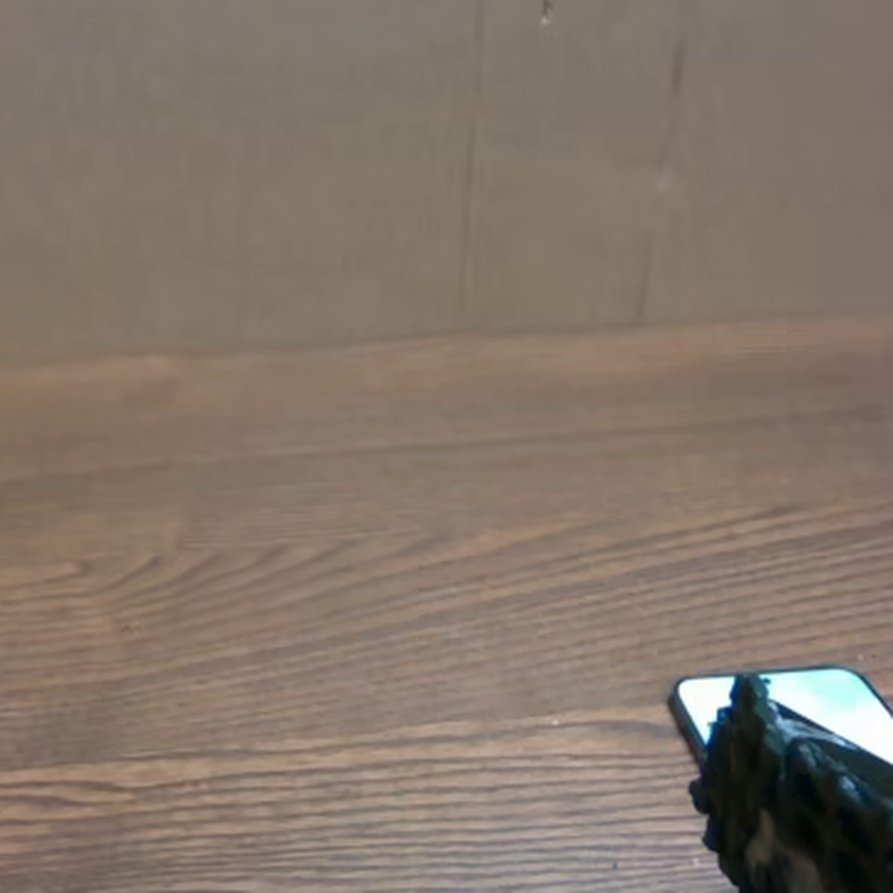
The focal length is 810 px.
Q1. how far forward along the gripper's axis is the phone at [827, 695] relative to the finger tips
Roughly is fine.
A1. 16 centimetres.

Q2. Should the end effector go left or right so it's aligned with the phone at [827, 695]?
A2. Right.

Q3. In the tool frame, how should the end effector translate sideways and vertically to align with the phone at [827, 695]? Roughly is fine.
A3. 18 centimetres to the right, 14 centimetres down.

